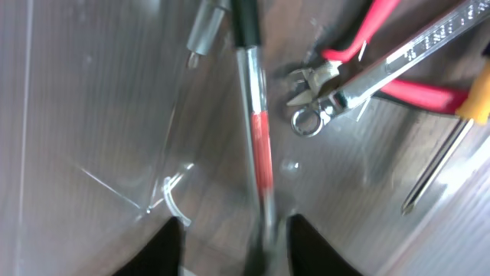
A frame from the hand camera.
TCP vertical move in camera frame for the pliers at (432, 99) = up
sideways offset of the pliers at (432, 99) from fingertips = right: 8.4 centimeters
end effector approach distance the pliers at (432, 99) = 3.6 centimeters
